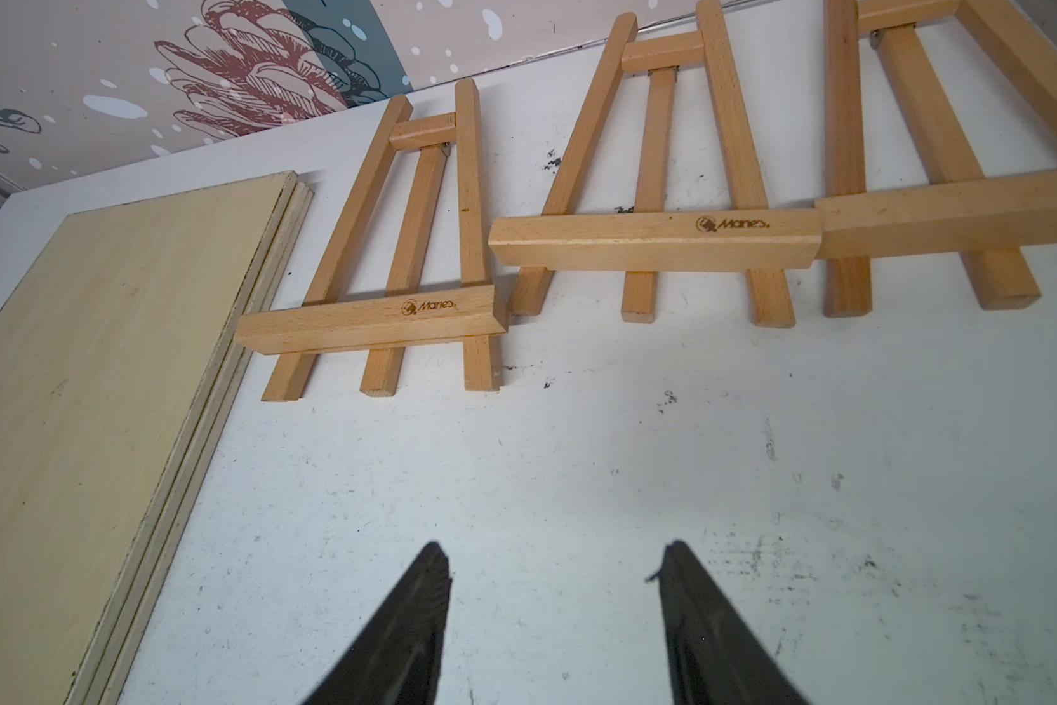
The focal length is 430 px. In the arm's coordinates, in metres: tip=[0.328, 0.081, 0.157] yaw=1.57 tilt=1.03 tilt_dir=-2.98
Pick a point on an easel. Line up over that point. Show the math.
Easel: pixel (411, 317)
Spot straight below the gripper: (627, 584)
Error right in the picture: about -0.116 m
Error up in the picture: about 0.131 m
Picture right, in the arm's axes = (cos(yaw), sin(yaw)) = (cos(1.57), sin(1.57)) = (0.001, 1.000)
Picture up, in the arm's axes = (-sin(yaw), cos(yaw)) = (-1.000, 0.001)
Move = error right * picture right + error up * picture up = -0.116 * (0.001, 1.000) + 0.131 * (-1.000, 0.001) = (-0.131, -0.116) m
Target = tip + move = (0.328, 0.081) + (-0.131, -0.116) = (0.197, -0.035) m
Distance to move = sqrt((-0.131)^2 + (-0.116)^2) = 0.175 m
Lined up already (within 0.02 m)? 0.175 >= 0.02, so no
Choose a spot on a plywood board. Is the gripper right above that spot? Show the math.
Plywood board: pixel (80, 385)
Spot straight below the gripper: (627, 584)
Error right in the picture: about -0.418 m
Error up in the picture: about 0.124 m
Picture right, in the arm's axes = (cos(yaw), sin(yaw)) = (cos(1.57), sin(1.57)) = (0.001, 1.000)
Picture up, in the arm's axes = (-sin(yaw), cos(yaw)) = (-1.000, 0.001)
Move = error right * picture right + error up * picture up = -0.418 * (0.001, 1.000) + 0.124 * (-1.000, 0.001) = (-0.124, -0.418) m
Target = tip + move = (0.328, 0.081) + (-0.124, -0.418) = (0.204, -0.337) m
Distance to move = sqrt((-0.124)^2 + (-0.418)^2) = 0.436 m
Lined up (within 0.02 m)? 0.436 >= 0.02, so no
